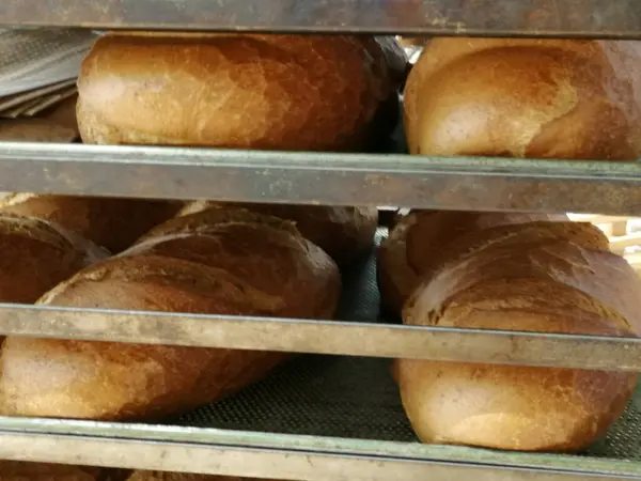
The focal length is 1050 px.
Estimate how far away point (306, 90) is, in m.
0.920
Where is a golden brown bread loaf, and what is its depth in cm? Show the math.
Pixel: (237, 90)
Edge pixels: (80, 93), (394, 87)
Size in pixels = √((394 − 80)² + (93 − 87)²) = 314 px
Actual size ≈ 27.0 cm
Distance = focal length × actual size / size in pixels = 1050 × 27.0 / 314 = 90.3 cm
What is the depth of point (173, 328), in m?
0.838
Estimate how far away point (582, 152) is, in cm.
86.4
